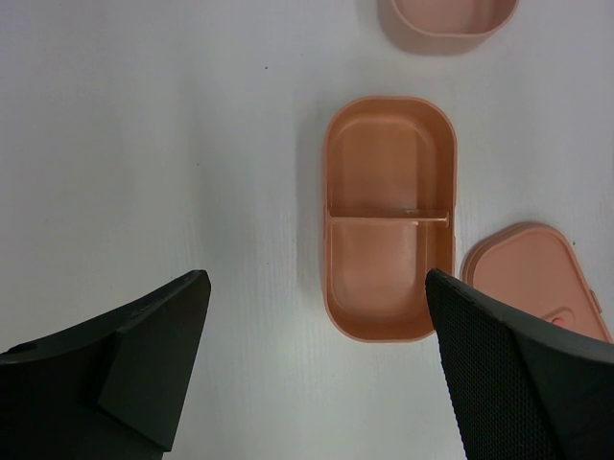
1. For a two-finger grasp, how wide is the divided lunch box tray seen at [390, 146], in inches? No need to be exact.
about 4 inches
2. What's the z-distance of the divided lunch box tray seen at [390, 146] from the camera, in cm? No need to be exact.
about 32 centimeters
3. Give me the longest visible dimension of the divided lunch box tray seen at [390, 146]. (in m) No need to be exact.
about 0.19 meters
